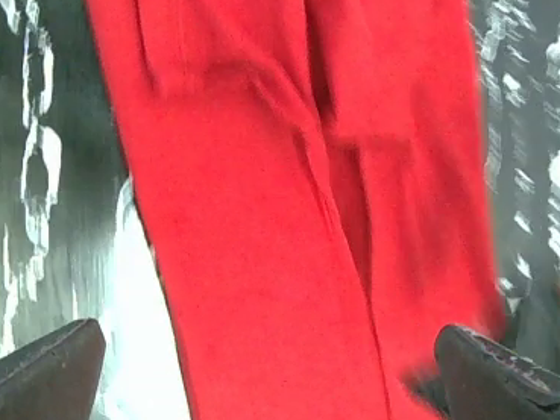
Q: Which of the point at (358,115) and the point at (85,106) is the camera farther from? Tell me briefly.
A: The point at (358,115), I'd say.
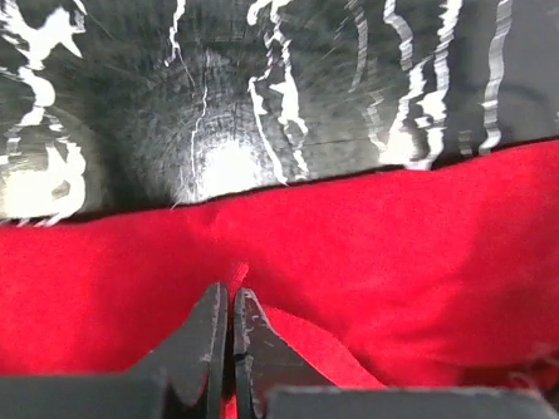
Q: Which of the point at (510,185) and the point at (38,19) is the camera farther from? Tell me briefly.
A: The point at (510,185), I'd say.
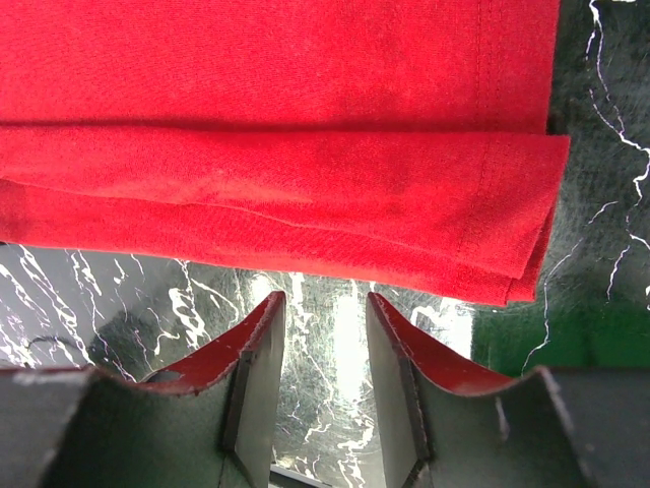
Q: Which of the point at (245,462) and the point at (373,240) is the camera farther from? Tell me briefly.
A: The point at (373,240), I'd say.
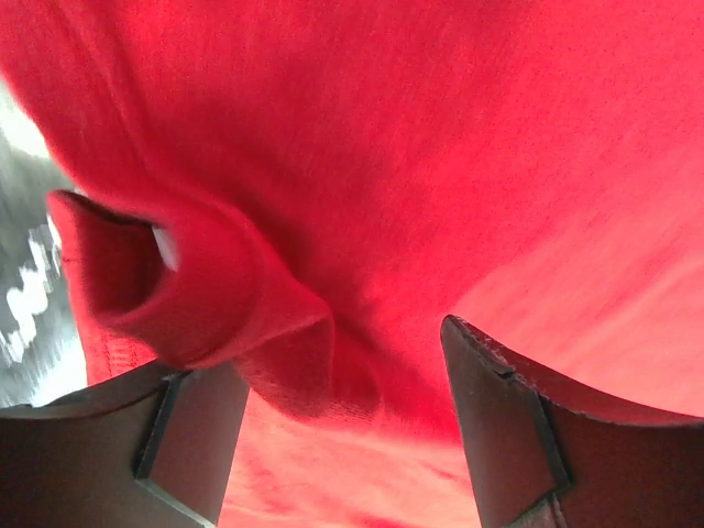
Q: Which of the point at (530,124) and the point at (85,39) is the camera farther from? Tell me briefly.
A: The point at (530,124), I'd say.
